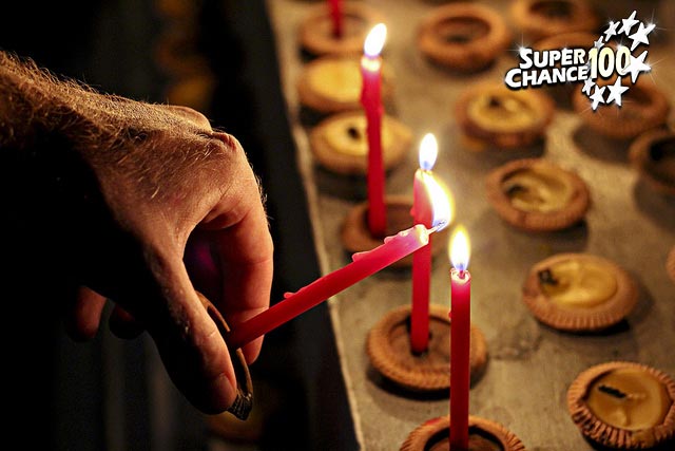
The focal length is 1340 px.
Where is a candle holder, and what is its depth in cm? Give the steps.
Pixel: (237, 363)
Opposite edges: (198, 292), (248, 416)
Size in the image = √((248 - 198)² + (416 - 292)²) = 134 px
Actual size ≈ 5.6 cm
Depth = focal length · actual size / size in the image = 1340 · 5.6 / 134 = 56.0 cm
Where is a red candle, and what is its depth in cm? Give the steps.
Pixel: (425, 251)
Opposite edges: (419, 353), (427, 133)
Size in the image = √((427 - 419)² + (353 - 133)²) = 220 px
Actual size ≈ 10.1 cm
Depth = focal length · actual size / size in the image = 1340 · 10.1 / 220 = 61.5 cm
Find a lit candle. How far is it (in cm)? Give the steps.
Pixel: (342, 276)
Opposite edges: (228, 343), (449, 210)
Size in the image = √((449 - 228)² + (343 - 210)²) = 258 px
Actual size ≈ 10.3 cm
Depth = focal length · actual size / size in the image = 1340 · 10.3 / 258 = 53.5 cm
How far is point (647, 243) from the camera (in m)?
0.737
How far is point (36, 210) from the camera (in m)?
0.500
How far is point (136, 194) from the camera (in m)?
0.505
